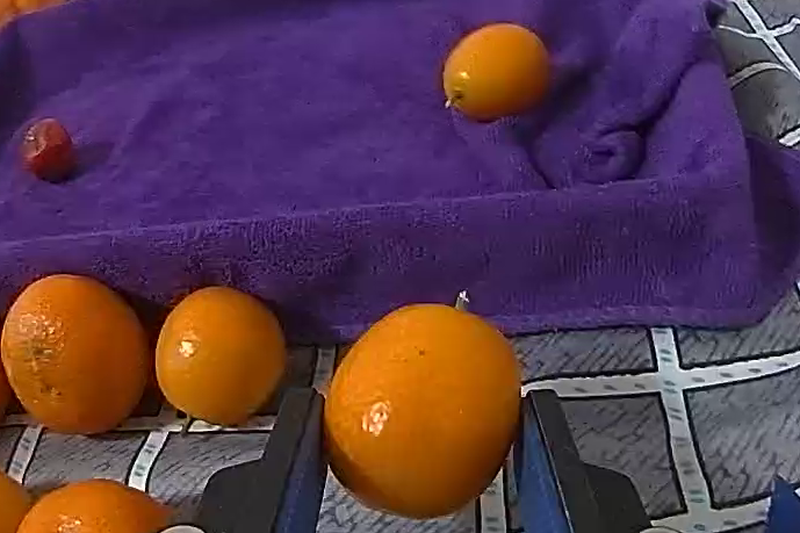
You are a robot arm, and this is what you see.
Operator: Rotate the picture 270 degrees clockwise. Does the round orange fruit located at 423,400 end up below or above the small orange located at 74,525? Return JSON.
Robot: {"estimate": "above"}
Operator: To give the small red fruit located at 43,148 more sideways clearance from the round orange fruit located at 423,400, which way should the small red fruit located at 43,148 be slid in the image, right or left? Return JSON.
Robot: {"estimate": "left"}
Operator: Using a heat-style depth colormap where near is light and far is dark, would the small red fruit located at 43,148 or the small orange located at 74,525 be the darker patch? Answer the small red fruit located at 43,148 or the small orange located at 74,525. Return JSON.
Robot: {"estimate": "the small red fruit"}
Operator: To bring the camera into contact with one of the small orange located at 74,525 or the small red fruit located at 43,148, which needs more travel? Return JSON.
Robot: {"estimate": "the small red fruit"}
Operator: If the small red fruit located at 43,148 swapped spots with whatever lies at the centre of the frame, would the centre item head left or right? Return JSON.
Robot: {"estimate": "left"}
